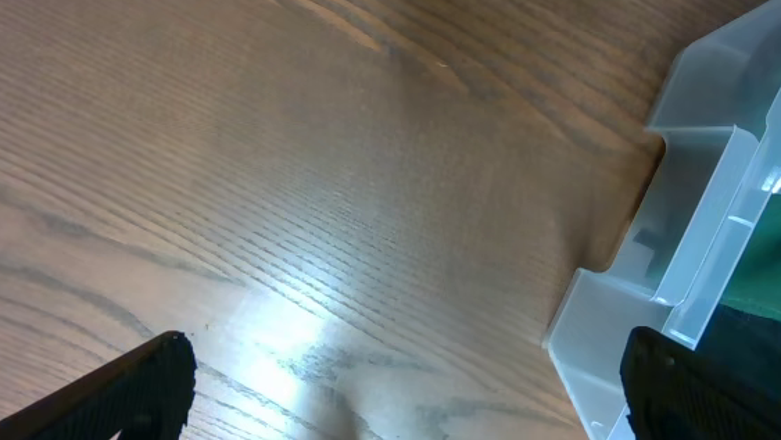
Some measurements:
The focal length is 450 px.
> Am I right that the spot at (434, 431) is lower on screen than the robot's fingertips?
Yes.
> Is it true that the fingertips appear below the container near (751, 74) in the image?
Yes.
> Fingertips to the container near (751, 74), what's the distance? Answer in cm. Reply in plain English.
My estimate: 26.2 cm.
